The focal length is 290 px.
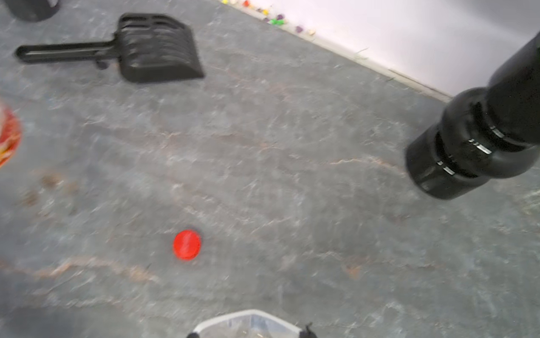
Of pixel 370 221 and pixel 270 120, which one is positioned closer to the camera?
pixel 370 221

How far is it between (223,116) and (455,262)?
13.40 inches

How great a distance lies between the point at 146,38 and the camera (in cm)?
37.9

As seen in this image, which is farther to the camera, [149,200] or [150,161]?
[150,161]

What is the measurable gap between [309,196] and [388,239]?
0.356ft

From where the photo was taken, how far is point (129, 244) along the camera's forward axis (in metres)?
0.297

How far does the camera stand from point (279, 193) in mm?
358

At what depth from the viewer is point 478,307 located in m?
0.347

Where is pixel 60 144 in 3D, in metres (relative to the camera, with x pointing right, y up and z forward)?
(-0.255, 0.028, 0.329)

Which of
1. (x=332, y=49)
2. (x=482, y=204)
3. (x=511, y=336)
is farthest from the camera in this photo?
(x=332, y=49)

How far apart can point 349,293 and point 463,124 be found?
21.2cm

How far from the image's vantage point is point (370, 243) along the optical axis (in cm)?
35.4

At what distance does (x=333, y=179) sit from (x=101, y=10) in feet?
1.370

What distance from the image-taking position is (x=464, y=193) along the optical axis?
388mm

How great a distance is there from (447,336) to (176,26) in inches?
19.79

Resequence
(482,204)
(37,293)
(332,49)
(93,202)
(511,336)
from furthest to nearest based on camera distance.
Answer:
(332,49) → (482,204) → (511,336) → (93,202) → (37,293)

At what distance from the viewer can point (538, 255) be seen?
39.5 centimetres

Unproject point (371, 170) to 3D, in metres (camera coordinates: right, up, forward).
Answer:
(0.136, -0.003, 0.400)

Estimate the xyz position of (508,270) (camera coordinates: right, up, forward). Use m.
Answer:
(0.296, -0.120, 0.376)

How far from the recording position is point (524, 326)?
1.142ft

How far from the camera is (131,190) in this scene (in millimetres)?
322

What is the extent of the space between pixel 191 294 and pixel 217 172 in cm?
13.7

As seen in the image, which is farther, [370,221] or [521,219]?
[521,219]
